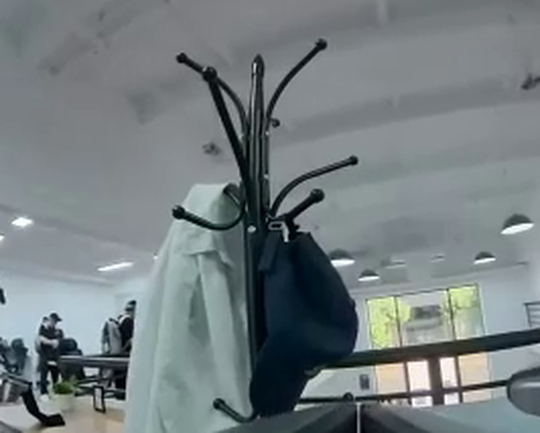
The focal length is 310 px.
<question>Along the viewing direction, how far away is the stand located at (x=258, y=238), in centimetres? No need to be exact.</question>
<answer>about 51 centimetres</answer>
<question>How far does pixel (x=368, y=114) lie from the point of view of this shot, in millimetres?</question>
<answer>about 3601 millimetres</answer>
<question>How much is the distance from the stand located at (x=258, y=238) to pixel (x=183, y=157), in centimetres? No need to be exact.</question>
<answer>about 398 centimetres</answer>
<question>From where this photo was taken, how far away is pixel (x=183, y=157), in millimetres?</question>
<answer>about 4227 millimetres</answer>
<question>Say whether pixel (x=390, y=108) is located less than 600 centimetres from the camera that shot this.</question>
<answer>yes</answer>
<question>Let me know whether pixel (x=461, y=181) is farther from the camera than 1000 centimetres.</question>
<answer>no</answer>
